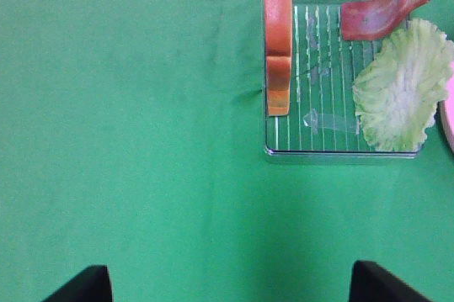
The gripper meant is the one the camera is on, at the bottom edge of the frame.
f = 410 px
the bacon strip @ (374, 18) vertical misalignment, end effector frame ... Up 78 mm
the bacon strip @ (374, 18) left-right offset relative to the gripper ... Right 153 mm
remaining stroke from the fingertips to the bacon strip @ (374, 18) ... 355 mm
